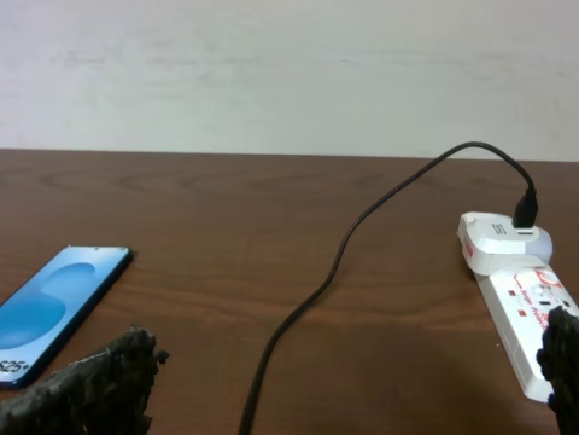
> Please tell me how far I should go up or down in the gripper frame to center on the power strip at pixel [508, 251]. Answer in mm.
90 millimeters down
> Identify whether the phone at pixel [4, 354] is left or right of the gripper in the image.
Left
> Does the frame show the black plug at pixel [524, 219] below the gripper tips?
No
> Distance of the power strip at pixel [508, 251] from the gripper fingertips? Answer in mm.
270 millimeters
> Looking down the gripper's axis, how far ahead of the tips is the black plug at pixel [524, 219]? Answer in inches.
9.1 inches
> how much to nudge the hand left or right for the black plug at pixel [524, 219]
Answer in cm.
16.0 centimeters to the right
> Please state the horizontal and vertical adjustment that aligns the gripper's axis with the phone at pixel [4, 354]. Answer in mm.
241 millimeters to the left, then 137 millimeters down
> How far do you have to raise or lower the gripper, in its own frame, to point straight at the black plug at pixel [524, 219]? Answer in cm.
6.9 centimeters down
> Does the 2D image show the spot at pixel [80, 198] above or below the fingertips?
Above
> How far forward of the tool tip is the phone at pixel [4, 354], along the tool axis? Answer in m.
0.141 meters
